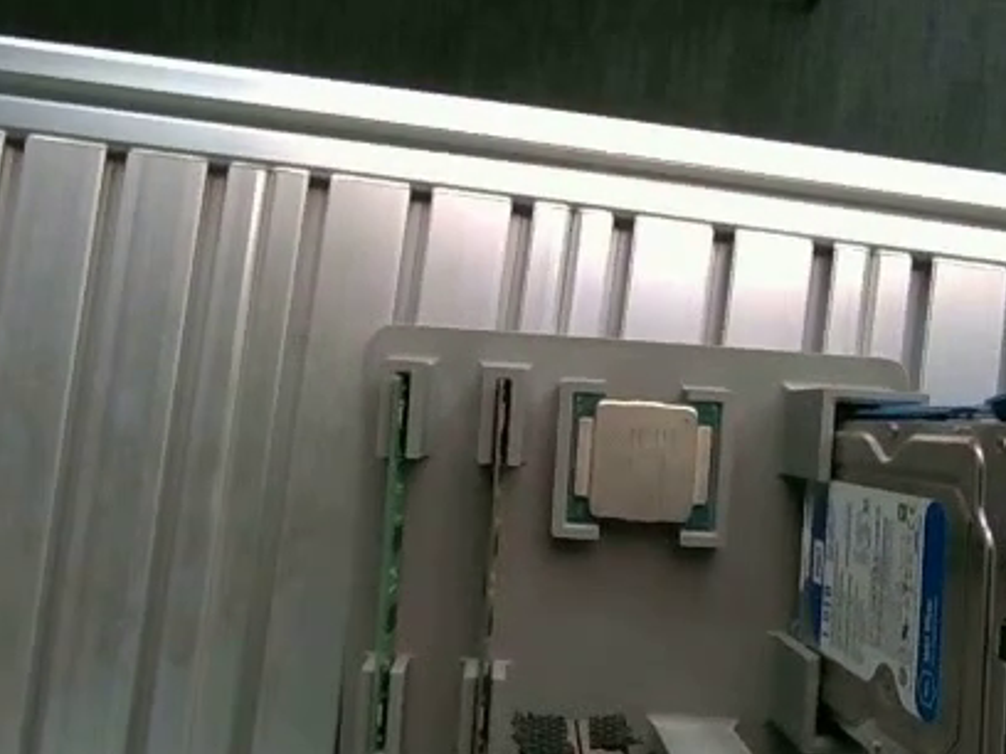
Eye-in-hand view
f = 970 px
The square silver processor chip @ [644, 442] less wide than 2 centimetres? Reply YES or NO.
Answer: NO.
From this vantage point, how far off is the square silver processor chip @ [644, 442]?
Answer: About 35.6 centimetres from the camera.
